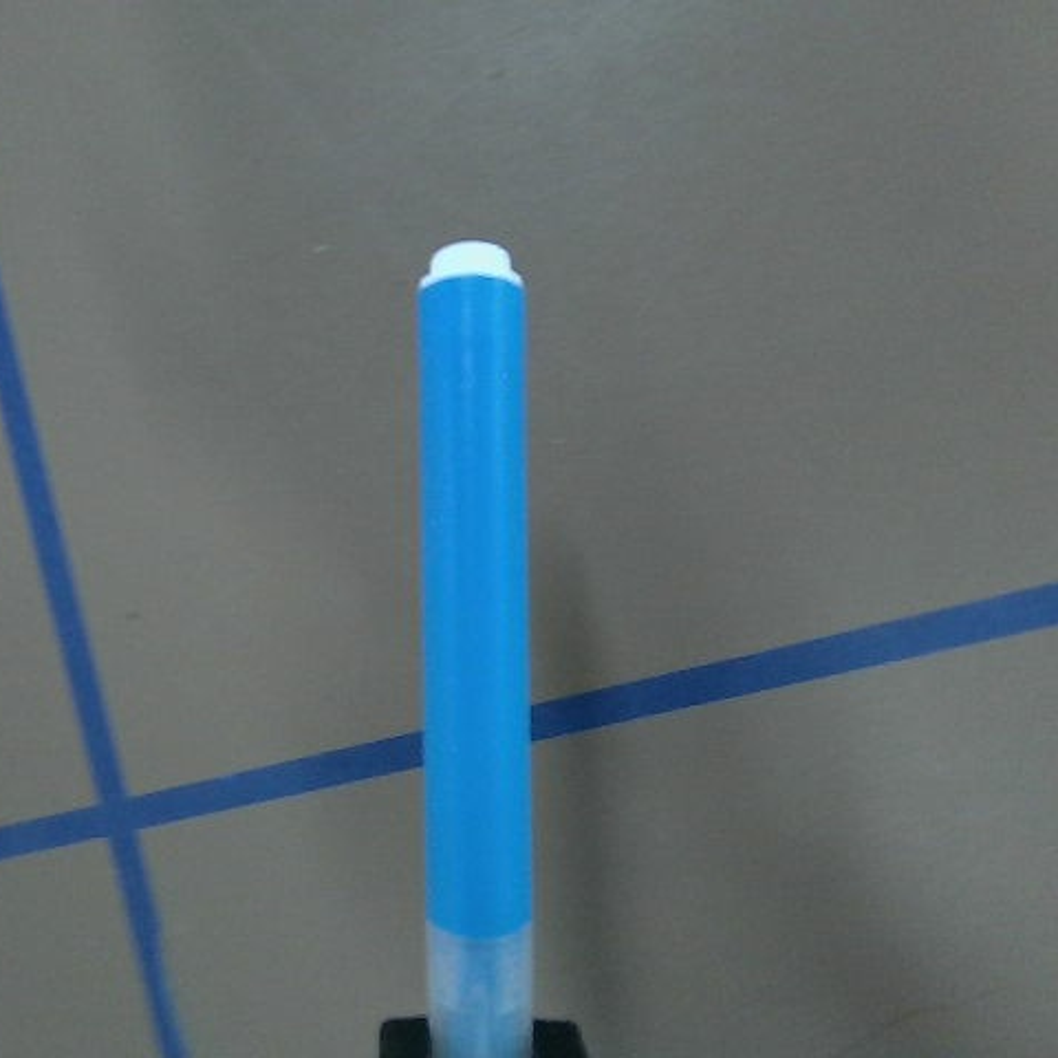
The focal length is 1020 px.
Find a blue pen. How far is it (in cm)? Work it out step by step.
Pixel: (470, 292)
Endpoints: (426, 651), (525, 649)
Size in pixels = sqrt((525 - 426)^2 + (651 - 649)^2) = 99 px
Actual size ≈ 1.4 cm
Distance = focal length * actual size / size in pixels = 1020 * 1.4 / 99 = 14.4 cm
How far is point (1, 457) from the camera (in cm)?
29.4
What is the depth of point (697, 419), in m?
0.261
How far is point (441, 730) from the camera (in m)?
0.146
